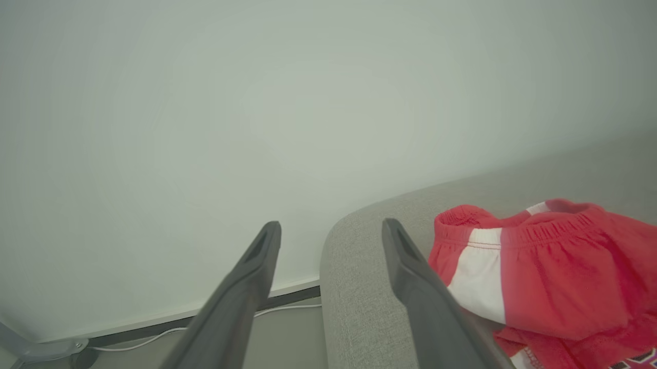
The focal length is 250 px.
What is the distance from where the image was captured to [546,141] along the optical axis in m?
0.573

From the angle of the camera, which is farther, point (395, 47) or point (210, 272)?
point (210, 272)

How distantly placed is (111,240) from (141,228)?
0.085 metres

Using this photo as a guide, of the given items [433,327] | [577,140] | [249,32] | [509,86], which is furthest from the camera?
[577,140]

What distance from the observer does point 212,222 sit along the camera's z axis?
1.932 ft

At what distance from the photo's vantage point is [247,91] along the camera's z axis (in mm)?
460

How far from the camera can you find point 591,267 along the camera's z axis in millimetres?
145

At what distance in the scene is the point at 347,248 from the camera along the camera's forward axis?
1.197 ft

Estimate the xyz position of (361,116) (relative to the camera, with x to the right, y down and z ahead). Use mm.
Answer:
(66, -175, 502)

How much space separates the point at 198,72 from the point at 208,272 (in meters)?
0.476

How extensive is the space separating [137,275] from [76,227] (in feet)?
0.578

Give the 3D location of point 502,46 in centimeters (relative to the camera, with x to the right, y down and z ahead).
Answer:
(32.6, -29.5, 45.7)

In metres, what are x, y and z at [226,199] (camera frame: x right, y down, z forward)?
(-0.226, -0.011, 0.564)

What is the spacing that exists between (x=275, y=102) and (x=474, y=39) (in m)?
0.381

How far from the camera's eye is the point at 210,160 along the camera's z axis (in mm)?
517

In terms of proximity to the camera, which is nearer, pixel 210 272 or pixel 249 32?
pixel 249 32

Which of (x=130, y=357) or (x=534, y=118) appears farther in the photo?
(x=130, y=357)

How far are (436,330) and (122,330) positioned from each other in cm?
97.2

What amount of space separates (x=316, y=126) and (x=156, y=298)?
639mm

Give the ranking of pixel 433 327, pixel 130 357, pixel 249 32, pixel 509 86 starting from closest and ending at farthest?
1. pixel 433 327
2. pixel 249 32
3. pixel 509 86
4. pixel 130 357

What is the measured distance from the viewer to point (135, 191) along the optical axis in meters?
0.531

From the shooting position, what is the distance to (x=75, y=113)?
1.463ft

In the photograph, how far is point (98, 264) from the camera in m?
0.614
